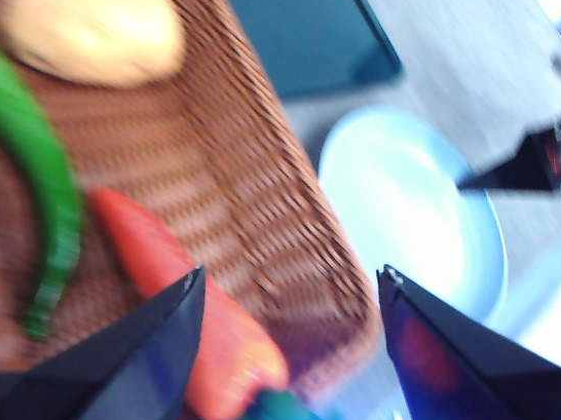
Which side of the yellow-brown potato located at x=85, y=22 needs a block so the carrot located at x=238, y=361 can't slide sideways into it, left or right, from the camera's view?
Right.
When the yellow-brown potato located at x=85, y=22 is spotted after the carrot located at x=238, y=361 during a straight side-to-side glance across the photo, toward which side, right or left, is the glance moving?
Left.
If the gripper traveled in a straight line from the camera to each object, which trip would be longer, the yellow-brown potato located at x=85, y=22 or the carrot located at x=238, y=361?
The yellow-brown potato.
